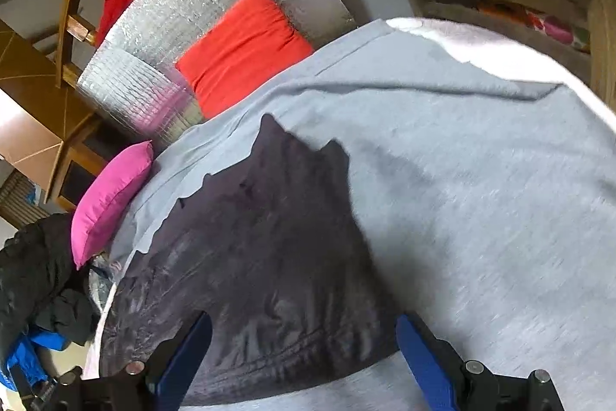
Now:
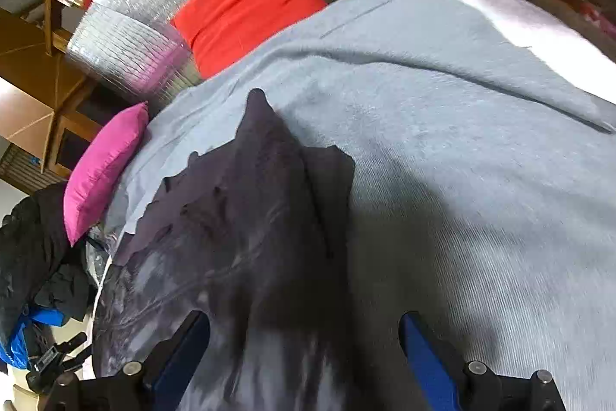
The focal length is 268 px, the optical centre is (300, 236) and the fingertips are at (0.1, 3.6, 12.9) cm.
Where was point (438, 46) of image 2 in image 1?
[406, 71]
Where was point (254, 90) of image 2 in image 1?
[265, 115]
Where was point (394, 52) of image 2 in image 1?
[375, 79]
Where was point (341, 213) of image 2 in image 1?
[344, 194]
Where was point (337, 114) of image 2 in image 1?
[332, 128]
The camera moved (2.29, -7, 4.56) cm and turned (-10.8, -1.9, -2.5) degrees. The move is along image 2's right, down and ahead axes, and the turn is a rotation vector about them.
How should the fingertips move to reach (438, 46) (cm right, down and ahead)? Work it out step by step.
Same point in image 1: (406, 71)
Lens distortion: too large to triangulate
Depth by eye ≈ 16.8 cm
Right of the camera ≈ 12.2 cm
Down from the camera ≈ -16.8 cm
Offset = (right, down, depth) − fingertips = (12.2, -16.8, 16.8) − (0.1, 3.6, 12.9) = (12.1, -20.4, 3.9) cm
If I closed now, would that point be between the fingertips? no
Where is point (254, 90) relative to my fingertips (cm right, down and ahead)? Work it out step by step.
Same point in image 1: (265, 115)
Lens distortion: too large to triangulate
Depth by eye ≈ 27.1 cm
Right of the camera ≈ -5.4 cm
Down from the camera ≈ -16.7 cm
Offset = (right, down, depth) − fingertips = (-5.4, -16.7, 27.1) − (0.1, 3.6, 12.9) = (-5.5, -20.3, 14.2) cm
If I closed now, would that point be between the fingertips? no
